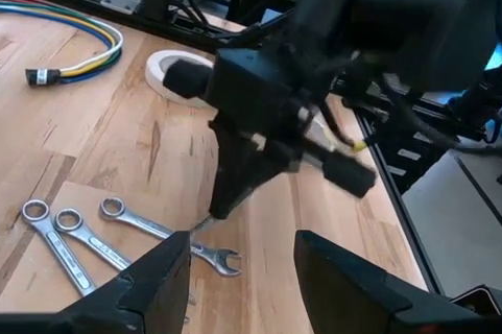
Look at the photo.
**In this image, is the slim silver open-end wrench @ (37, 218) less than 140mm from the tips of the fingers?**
Nope

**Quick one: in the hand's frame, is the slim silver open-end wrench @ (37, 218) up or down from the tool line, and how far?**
Down by 53mm

